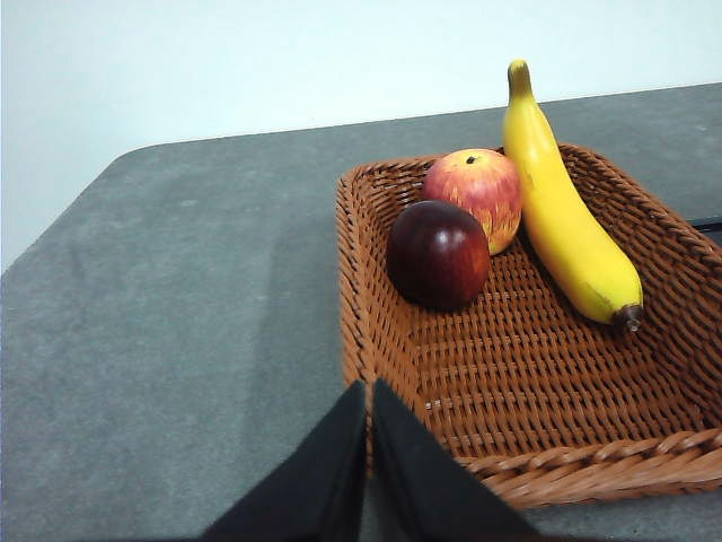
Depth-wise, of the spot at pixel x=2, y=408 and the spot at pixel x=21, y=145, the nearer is the spot at pixel x=2, y=408.
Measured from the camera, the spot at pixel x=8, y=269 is 44 centimetres away.
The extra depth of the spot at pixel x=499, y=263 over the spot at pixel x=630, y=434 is 13 centimetres.
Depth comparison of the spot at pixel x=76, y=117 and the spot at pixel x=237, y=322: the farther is the spot at pixel x=76, y=117.
